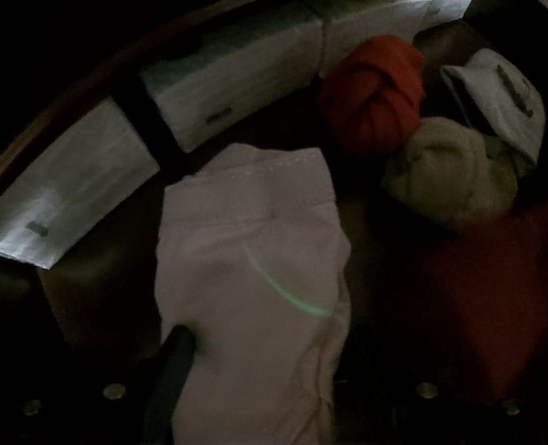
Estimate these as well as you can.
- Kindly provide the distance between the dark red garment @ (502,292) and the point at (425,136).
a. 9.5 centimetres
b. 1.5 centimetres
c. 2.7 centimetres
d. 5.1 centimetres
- a.
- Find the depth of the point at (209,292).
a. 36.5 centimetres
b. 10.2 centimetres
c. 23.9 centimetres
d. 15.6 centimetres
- b.
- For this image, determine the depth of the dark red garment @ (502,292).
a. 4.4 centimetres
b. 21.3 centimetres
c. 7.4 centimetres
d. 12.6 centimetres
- d.
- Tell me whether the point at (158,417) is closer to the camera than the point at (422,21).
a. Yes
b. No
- a.
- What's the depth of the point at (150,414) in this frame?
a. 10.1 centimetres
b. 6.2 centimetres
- b.
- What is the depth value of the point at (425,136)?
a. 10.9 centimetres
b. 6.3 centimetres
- a.
